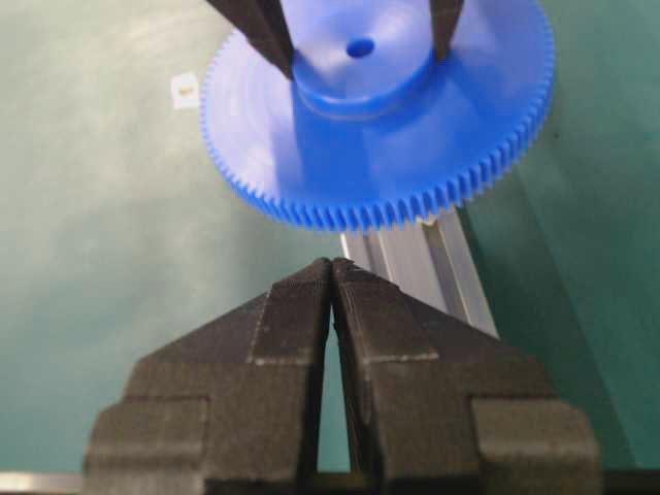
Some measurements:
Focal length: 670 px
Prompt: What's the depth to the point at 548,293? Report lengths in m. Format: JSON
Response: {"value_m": 0.323}

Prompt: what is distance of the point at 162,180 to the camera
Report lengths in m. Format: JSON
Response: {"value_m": 0.396}

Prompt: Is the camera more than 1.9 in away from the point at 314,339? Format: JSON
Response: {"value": true}

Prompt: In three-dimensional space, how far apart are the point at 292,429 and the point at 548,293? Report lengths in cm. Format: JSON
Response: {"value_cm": 26.9}

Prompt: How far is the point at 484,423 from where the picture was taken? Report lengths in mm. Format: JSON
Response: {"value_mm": 79}

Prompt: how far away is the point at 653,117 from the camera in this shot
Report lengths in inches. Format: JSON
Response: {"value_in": 14.4}

